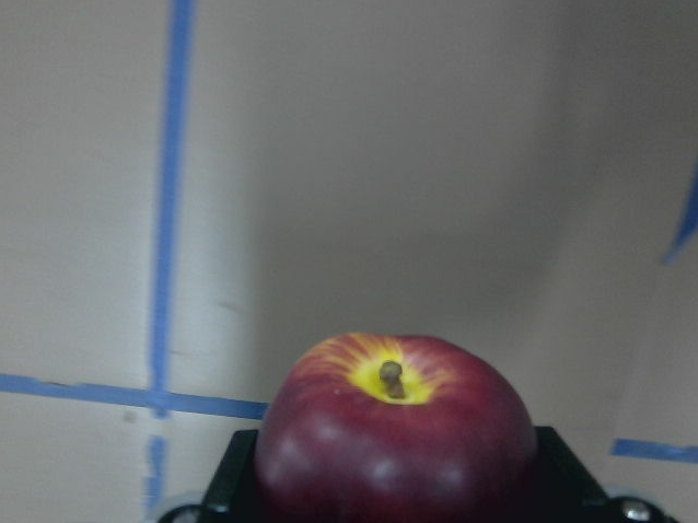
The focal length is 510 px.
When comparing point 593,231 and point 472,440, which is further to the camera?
point 593,231

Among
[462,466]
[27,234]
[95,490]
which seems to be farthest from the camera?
[95,490]

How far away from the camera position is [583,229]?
0.239 m

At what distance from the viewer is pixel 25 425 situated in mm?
269

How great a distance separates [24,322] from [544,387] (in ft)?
0.871

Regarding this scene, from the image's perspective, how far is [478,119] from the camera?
23.0 centimetres

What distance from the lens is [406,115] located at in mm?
230

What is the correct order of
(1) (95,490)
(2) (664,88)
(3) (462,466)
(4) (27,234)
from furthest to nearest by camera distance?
(1) (95,490) > (4) (27,234) > (2) (664,88) > (3) (462,466)

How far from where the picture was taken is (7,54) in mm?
228

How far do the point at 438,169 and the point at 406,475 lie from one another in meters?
0.155

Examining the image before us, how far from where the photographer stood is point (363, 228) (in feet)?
0.794

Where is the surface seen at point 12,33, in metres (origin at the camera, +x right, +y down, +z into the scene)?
(-0.150, -0.102, 0.226)

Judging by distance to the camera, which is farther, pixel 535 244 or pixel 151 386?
pixel 151 386

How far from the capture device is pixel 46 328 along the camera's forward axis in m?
0.257

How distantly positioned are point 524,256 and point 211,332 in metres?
0.158

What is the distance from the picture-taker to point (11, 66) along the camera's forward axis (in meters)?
0.229

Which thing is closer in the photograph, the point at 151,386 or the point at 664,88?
the point at 664,88

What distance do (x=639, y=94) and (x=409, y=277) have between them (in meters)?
0.131

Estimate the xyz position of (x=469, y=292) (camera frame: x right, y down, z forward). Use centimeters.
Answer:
(5.9, 1.5, 24.8)

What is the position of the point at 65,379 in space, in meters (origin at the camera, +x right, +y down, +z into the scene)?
(-0.147, 0.061, 0.263)

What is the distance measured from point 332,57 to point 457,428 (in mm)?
171

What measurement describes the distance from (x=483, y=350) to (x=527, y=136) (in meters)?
0.105

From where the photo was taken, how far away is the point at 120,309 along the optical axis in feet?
0.833
